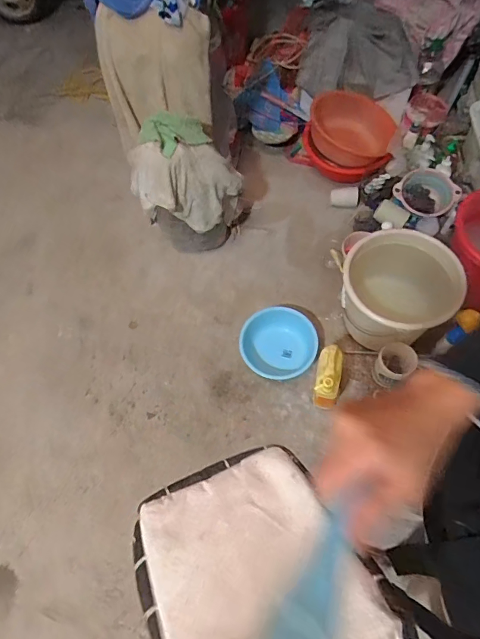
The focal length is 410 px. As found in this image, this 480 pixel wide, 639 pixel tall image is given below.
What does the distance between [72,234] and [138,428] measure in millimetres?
936

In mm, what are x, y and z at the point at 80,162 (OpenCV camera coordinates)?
(-710, -699, 1823)

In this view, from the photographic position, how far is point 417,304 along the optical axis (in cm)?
136.7

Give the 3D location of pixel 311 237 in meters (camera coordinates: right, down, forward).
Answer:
(0.300, -0.345, 1.711)

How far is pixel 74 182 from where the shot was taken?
5.993ft

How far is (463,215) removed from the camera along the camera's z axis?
1.431 metres

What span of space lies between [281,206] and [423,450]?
1.632 m

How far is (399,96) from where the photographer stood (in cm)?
178.6

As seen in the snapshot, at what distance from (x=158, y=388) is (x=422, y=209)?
3.902 ft

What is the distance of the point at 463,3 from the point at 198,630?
270.8 centimetres

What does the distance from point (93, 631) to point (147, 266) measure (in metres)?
1.133

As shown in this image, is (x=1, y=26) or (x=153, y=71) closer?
(x=153, y=71)

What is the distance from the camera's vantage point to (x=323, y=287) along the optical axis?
1585mm

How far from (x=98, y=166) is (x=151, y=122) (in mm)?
744

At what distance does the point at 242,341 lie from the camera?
1.357 meters

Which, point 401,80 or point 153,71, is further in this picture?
point 401,80

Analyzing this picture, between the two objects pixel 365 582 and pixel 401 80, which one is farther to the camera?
pixel 401 80

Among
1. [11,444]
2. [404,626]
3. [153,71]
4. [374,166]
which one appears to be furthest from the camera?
[374,166]

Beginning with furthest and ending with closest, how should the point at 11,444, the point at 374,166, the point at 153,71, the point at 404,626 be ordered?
the point at 374,166, the point at 11,444, the point at 153,71, the point at 404,626

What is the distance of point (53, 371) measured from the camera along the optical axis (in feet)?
4.715

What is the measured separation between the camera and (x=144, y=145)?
3.970 feet

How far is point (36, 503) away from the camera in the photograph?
1281 mm

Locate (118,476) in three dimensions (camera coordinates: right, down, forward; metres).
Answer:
(-0.384, 0.496, 1.288)
